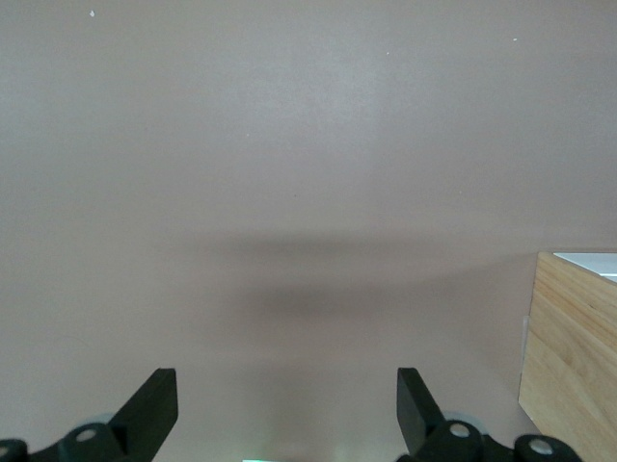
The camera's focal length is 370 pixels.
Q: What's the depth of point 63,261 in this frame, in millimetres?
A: 584 millimetres.
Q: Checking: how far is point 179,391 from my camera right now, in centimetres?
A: 63.0 centimetres.
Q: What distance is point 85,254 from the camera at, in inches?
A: 22.8 inches.
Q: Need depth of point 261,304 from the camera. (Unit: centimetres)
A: 58.7 centimetres.
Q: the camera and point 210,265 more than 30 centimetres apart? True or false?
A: True.
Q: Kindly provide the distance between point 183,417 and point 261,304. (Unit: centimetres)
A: 25.7 centimetres.
